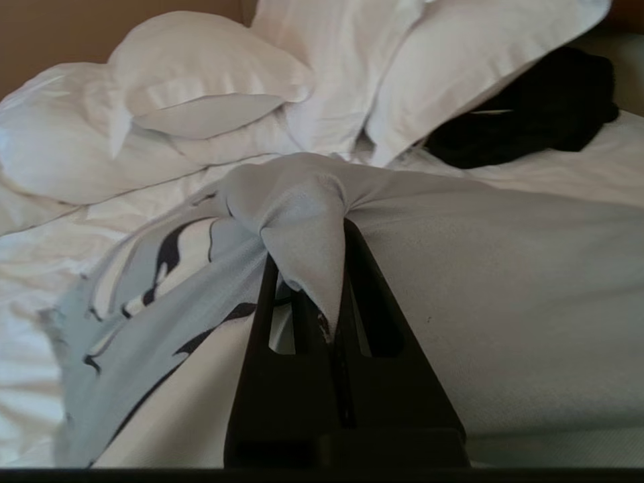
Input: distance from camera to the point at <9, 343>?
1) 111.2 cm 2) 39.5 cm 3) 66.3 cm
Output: 3
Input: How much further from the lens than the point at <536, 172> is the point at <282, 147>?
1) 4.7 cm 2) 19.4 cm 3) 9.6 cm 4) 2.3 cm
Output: 2
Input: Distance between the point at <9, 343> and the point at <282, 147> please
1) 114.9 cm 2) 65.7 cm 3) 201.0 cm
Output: 2
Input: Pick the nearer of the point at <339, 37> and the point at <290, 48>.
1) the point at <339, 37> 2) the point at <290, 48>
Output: 1
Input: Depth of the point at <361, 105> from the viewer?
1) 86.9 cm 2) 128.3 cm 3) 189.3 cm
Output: 1
